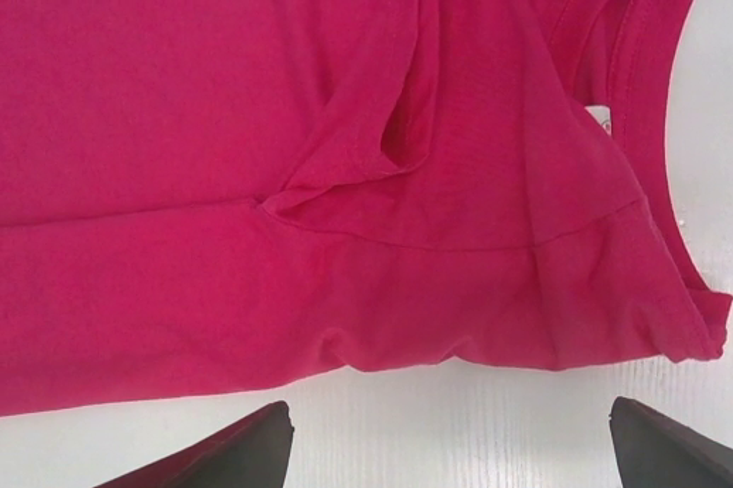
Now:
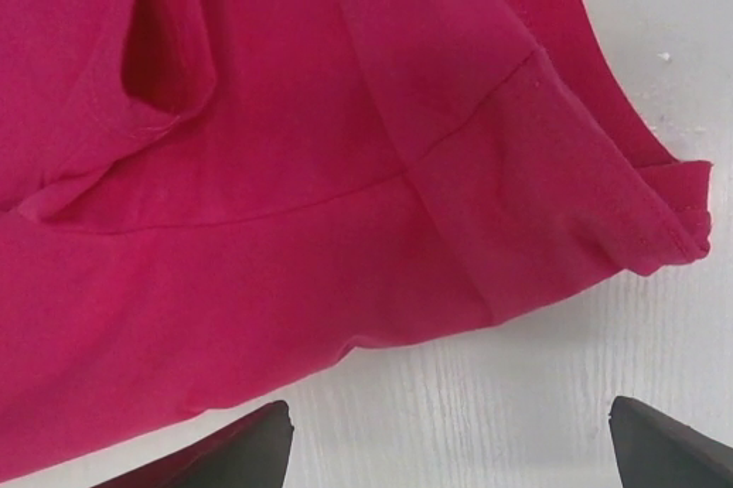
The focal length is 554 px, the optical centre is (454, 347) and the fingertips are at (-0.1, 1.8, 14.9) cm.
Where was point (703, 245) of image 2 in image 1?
[719, 350]
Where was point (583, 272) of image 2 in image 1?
[632, 348]
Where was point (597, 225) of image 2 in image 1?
[651, 318]
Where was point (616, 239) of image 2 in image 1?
[661, 331]
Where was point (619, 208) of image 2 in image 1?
[669, 310]
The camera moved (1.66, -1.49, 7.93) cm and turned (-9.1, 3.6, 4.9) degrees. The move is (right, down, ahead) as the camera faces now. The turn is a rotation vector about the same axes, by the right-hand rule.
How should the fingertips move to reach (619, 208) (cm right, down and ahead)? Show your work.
In image 1: (669, 310)
Lens distortion: small
Corrected for the turn = (669, 310) rotated by (9.1, -3.6, -4.9) degrees = (627, 205)
Shift in x = 627 − 619 = 8 px, too small to triangulate
Estimated depth ≈ 18.4 cm
Right of the camera = (x − centre x) × depth / focal length = (619 − 454) × 18.4 / 554 = 5.5 cm
Down from the camera = (y − centre y) × depth / focal length = (208 − 347) × 18.4 / 554 = -4.6 cm
Offset = (right, down, depth) − fingertips = (5.5, -4.6, 18.4) − (-0.1, 1.8, 14.9) = (5.6, -6.4, 3.5) cm
Would closing now pinch that exact spot? no
